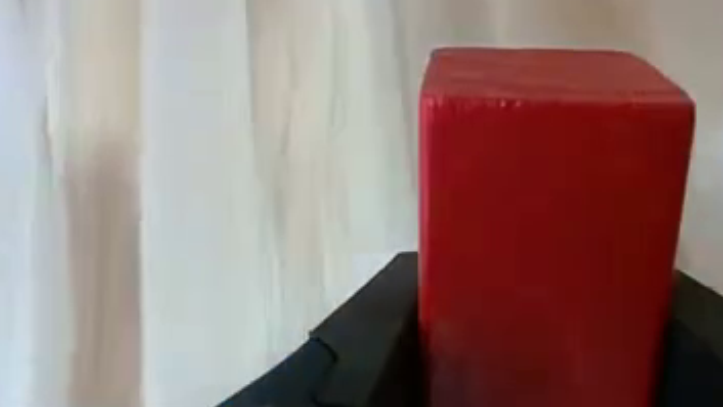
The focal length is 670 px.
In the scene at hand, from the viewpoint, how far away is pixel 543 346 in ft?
0.26

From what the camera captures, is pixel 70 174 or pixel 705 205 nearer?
pixel 705 205

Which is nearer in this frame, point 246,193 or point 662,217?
point 662,217

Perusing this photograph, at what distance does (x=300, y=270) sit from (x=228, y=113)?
0.06 m

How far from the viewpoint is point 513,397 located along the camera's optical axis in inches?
3.25

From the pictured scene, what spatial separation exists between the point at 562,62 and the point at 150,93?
19.6 cm

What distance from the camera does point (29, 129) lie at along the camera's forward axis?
26.9 centimetres

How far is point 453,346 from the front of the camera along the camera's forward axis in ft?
0.26

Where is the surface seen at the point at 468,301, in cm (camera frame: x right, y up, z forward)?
(1.3, -1.2, 7.8)

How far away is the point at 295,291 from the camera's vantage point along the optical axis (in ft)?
0.72

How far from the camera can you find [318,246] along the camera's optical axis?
220mm

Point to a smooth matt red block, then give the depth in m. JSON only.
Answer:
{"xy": [554, 277], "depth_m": 0.075}

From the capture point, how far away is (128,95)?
25.6cm

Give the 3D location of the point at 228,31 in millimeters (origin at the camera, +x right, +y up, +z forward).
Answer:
(-47, 62, 246)

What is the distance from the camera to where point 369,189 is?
217mm

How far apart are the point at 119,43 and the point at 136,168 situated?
50 millimetres

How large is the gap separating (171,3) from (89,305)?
0.11 metres

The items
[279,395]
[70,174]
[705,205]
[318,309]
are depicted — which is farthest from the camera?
[70,174]
